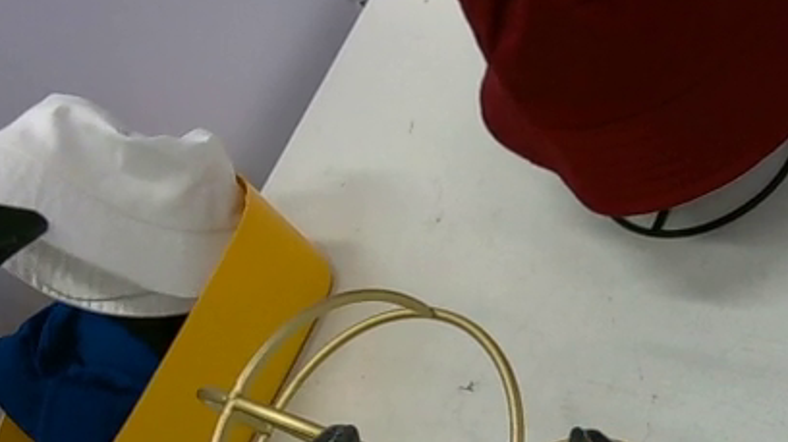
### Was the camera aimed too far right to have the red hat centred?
no

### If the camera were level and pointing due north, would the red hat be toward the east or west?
east

